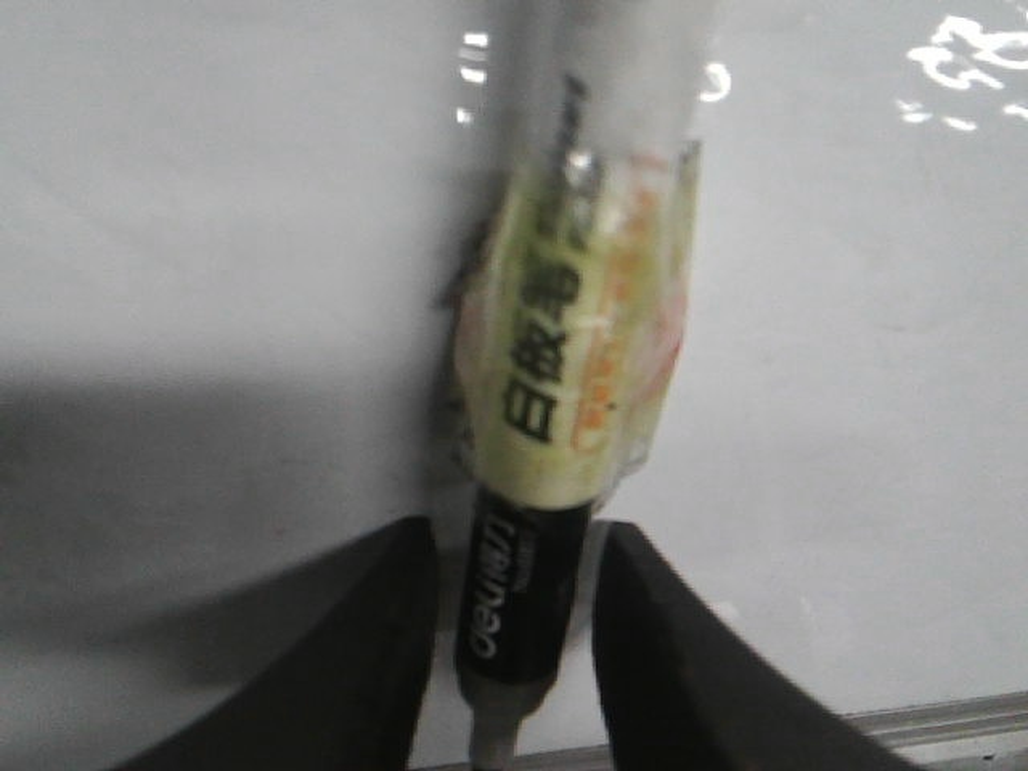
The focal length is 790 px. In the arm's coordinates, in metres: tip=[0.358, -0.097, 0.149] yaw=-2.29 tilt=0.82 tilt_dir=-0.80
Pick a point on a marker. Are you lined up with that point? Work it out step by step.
Marker: pixel (572, 309)
Spot straight below the gripper: (512, 578)
Gap right in the picture ≈ 0.000 m
Gap up in the picture ≈ 0.016 m
Picture right, in the arm's axes = (cos(yaw), sin(yaw)) = (cos(-2.29), sin(-2.29)) = (-0.659, -0.752)
Picture up, in the arm's axes = (-sin(yaw), cos(yaw)) = (0.752, -0.659)
Move = gap right * picture right + gap up * picture up = 0.000 * (-0.659, -0.752) + 0.016 * (0.752, -0.659) = (0.012, -0.011) m
Goal = tip + move = (0.358, -0.097) + (0.012, -0.011) = (0.370, -0.108) m
Distance to move = sqrt(0.012^2 + (-0.011)^2) = 0.016 m
Lined up (within 0.02 m)? 0.016 < 0.02, so yes
